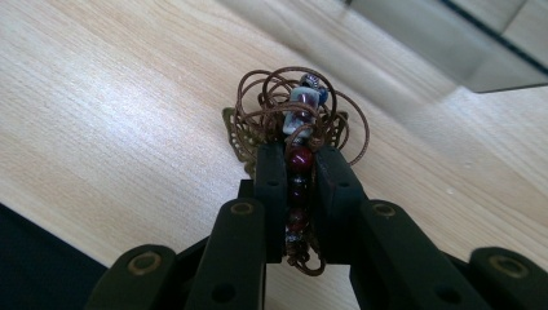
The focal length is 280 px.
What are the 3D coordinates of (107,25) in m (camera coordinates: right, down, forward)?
(-0.072, -0.056, 0.121)

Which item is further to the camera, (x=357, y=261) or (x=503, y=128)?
(x=503, y=128)

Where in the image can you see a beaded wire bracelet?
[297,122]

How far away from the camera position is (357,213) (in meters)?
0.073

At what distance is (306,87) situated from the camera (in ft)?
0.298

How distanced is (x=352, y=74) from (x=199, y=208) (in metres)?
0.090

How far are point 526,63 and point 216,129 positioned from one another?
10.6cm

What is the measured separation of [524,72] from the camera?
0.079m

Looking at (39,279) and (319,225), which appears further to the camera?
(39,279)

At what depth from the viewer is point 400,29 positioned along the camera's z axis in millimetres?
117

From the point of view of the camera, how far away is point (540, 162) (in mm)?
121

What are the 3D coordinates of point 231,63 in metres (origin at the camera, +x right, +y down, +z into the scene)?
(-0.018, -0.039, 0.121)

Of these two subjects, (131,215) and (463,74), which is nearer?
(463,74)

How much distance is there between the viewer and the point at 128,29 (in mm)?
121

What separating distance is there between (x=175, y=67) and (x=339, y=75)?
0.071 metres

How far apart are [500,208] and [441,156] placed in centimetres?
3.6

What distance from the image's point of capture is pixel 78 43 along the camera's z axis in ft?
0.402

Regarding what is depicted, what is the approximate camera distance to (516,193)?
0.404ft
